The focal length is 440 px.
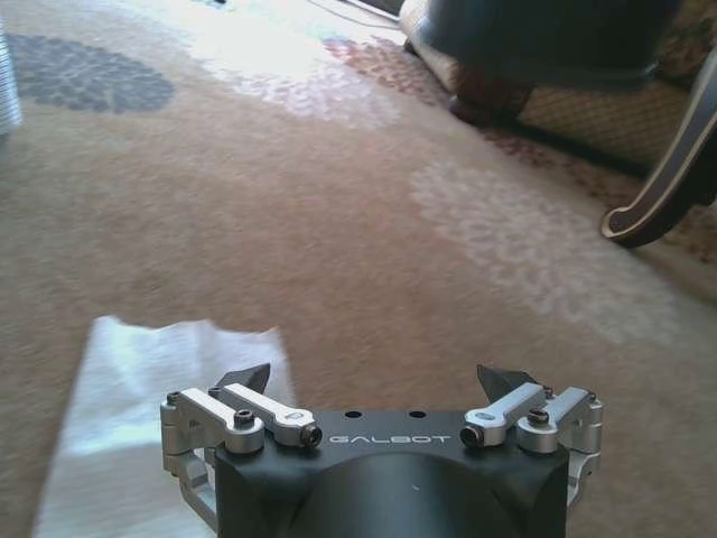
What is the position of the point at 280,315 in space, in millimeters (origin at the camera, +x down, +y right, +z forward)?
(41, -69, 420)

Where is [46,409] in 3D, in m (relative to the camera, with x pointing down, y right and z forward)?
(0.089, -0.199, 0.282)

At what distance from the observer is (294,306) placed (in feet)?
1.43

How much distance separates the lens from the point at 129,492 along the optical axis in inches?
9.89

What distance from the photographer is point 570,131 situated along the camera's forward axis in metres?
1.32

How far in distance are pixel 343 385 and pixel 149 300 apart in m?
0.18

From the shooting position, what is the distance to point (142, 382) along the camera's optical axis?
30.9 centimetres

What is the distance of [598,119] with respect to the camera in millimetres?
1299

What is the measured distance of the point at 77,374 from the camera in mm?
304

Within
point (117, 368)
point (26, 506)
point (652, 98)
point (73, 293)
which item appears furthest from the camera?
point (652, 98)

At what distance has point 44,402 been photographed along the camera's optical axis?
0.933ft

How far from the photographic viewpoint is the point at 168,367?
32.3 centimetres

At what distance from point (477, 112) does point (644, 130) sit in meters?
0.51

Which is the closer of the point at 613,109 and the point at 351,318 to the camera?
the point at 351,318

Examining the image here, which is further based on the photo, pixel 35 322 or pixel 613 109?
pixel 613 109

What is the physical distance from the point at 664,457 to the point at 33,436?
55.3cm

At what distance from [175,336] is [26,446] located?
115mm
